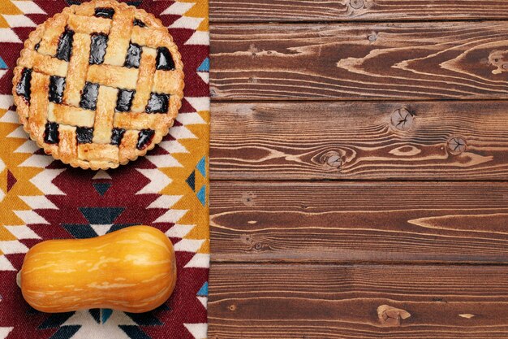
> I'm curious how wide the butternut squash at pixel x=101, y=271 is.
Roughly 4.0 in.
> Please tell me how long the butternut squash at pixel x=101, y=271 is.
Roughly 8.9 in.
